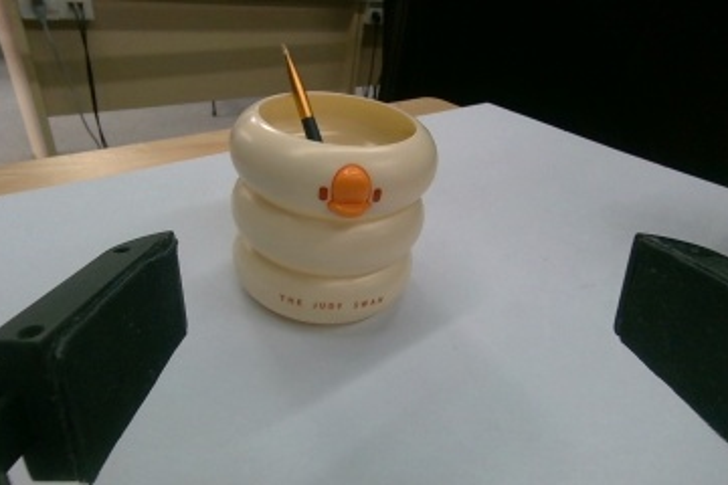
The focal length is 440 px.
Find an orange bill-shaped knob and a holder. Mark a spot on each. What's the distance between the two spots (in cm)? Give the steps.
Orange bill-shaped knob: pixel (350, 186), depth ≈ 18.1 cm
Holder: pixel (330, 215), depth ≈ 19.1 cm
Offset across the image ≈ 1.4 cm
Depth offset = 19.1 - 18.1 = 1.0 cm
Straight-line distance = √(offset across the image² + depth offset²) = √(1.4² + 1.0²) = 1.7 cm
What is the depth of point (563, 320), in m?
0.266
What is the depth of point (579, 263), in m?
0.321
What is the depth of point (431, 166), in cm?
21.0
